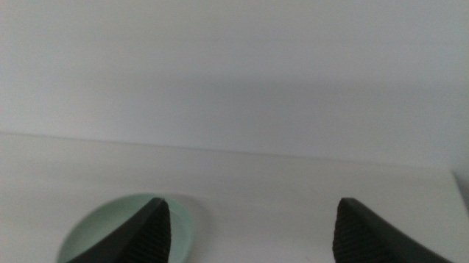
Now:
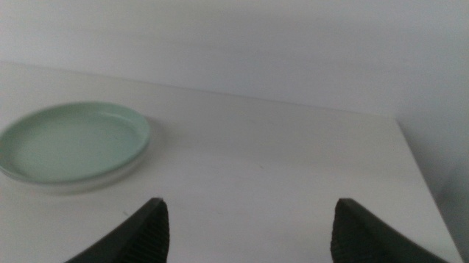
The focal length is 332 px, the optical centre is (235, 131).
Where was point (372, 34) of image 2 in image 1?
[416, 92]
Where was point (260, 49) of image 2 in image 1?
[296, 113]
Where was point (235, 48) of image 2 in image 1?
[270, 114]
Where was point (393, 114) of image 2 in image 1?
[446, 164]
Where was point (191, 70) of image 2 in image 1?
[229, 136]
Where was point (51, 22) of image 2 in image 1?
[95, 105]
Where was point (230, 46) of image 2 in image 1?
[265, 113]
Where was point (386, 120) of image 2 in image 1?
[439, 173]
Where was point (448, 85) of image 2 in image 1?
out of view
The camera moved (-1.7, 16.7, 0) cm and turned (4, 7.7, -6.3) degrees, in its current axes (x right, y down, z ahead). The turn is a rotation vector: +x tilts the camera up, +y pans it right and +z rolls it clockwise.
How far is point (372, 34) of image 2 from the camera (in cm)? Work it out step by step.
Same point in image 1: (416, 92)
Lens distortion: small
Without the rotation = (416, 92) rotated by (-4, -7.7, 6.3) degrees = (363, 133)
Disparity in y = 133 - 34 = 99 px
Pixels from centre = 133 - 131 = 2 px
Depth = (focal length × move down - pixels from centre × move ahead) / disparity = (332 × 16.7 - 2 × 0) / 99 = (5544.4 - 0) / 99 = 5544.4 / 99 = 56.0 cm
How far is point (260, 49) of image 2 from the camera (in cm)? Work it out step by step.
Same point in image 1: (296, 113)
Lens distortion: small
Without the rotation = (296, 113) rotated by (-4, -7.7, 6.3) degrees = (251, 141)
Disparity in y = 141 - 49 = 92 px
Pixels from centre = 141 - 131 = 10 px
Depth = (focal length × move down - pixels from centre × move ahead) / disparity = (332 × 16.7 - 10 × 0) / 92 = (5544.4 - 0) / 92 = 5544.4 / 92 = 60.3 cm
